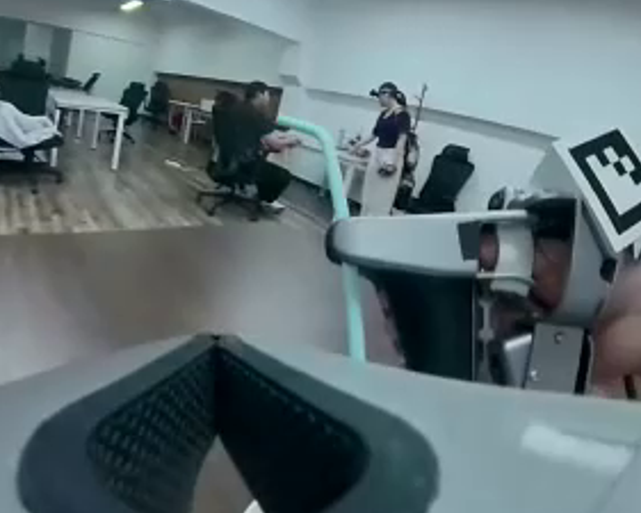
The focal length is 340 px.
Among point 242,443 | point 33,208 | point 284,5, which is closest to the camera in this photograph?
point 242,443

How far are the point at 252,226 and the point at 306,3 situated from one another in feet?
14.950

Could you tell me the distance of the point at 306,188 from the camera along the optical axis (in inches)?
172.77

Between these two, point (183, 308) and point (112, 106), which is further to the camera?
point (112, 106)

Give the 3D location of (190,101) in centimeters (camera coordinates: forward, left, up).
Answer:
(484.8, 201.1, 246.7)

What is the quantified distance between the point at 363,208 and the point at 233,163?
1.453 metres

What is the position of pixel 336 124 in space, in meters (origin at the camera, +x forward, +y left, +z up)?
(4.257, -0.259, 1.652)

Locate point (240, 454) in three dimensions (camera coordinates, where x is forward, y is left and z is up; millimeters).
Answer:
(106, 22, -64)

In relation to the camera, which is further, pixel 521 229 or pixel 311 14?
pixel 311 14

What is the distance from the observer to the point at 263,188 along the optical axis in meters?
3.178

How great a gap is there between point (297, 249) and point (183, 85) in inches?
205.83

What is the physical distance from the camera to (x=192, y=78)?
15.565 ft

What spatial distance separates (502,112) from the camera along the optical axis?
3293 millimetres

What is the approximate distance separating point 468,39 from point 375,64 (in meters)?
1.108

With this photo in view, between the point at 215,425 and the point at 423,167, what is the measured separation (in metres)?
4.104

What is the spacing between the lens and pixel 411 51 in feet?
11.732

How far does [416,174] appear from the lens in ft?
12.963

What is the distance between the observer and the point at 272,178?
3127mm

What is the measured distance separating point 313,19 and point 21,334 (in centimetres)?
502.7

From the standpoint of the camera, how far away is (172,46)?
4424mm

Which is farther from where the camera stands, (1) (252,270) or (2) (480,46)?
(2) (480,46)

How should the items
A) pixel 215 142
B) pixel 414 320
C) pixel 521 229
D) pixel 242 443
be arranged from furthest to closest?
pixel 215 142
pixel 414 320
pixel 521 229
pixel 242 443

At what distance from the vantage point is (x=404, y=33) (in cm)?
355.6
